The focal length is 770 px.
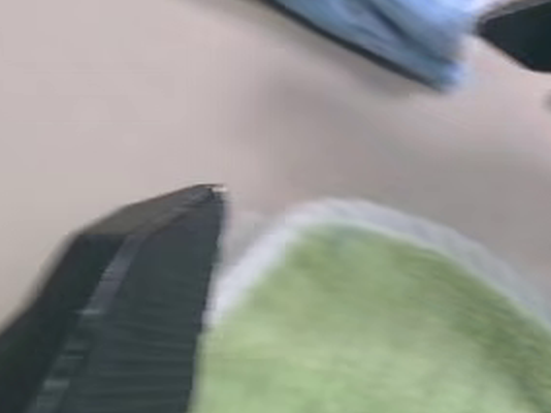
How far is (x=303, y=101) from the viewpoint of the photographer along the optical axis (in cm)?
33.3

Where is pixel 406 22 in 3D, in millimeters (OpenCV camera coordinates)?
(64, -91, 368)

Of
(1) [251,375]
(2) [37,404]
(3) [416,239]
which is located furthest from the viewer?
(3) [416,239]

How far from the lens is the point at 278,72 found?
0.342 m

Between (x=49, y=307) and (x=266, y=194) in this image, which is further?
(x=266, y=194)

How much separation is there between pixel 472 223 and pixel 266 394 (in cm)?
13.5

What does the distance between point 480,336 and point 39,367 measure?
216mm

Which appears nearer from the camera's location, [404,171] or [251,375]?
[251,375]

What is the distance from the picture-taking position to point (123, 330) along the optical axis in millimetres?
75

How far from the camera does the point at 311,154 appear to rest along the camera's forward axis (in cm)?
30.4

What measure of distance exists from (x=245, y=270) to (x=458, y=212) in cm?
11.0

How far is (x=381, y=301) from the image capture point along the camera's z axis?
254 mm

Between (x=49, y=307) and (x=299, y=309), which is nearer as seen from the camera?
(x=49, y=307)

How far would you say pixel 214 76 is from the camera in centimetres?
32.0

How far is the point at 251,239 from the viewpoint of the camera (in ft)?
0.836

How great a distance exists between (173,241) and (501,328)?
0.672 ft

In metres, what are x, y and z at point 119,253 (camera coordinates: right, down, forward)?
(-0.015, 0.004, 0.078)

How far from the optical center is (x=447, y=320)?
0.851 ft

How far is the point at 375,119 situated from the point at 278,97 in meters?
0.047

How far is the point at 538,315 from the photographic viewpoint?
0.281 m

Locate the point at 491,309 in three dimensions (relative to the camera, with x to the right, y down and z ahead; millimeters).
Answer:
(78, 38, 274)

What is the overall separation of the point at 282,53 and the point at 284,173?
3.58 inches

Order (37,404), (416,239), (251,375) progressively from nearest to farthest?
1. (37,404)
2. (251,375)
3. (416,239)
